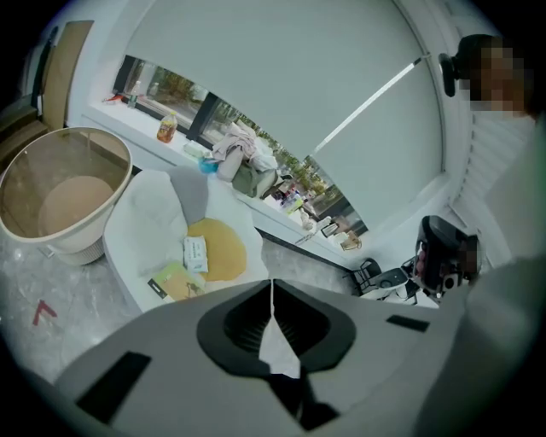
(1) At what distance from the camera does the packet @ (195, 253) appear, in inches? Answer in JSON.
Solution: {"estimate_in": 22.3}
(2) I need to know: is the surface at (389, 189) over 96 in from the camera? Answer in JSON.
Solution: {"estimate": false}
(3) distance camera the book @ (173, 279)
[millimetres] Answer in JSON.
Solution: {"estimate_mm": 336}
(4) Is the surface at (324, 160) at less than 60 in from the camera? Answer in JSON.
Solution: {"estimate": true}
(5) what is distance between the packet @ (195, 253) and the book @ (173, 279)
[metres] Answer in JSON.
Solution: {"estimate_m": 0.237}
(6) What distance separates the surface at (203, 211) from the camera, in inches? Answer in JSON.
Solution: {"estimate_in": 29.0}
